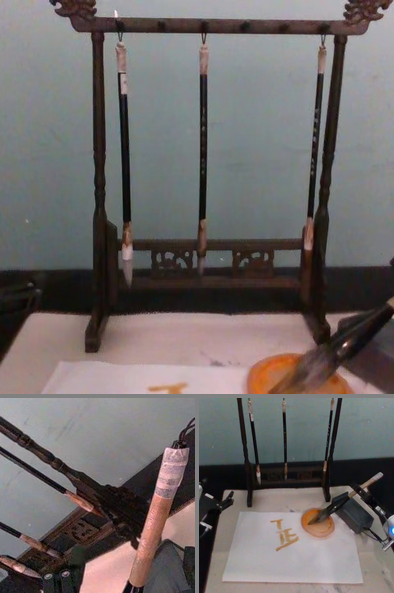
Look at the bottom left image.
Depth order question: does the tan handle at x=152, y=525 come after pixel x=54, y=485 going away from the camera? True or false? false
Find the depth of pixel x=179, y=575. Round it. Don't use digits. twenty centimetres
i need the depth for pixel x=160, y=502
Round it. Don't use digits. sixteen centimetres
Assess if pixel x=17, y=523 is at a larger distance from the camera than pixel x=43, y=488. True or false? true
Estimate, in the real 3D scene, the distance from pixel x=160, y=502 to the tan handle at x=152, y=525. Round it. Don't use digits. two centimetres
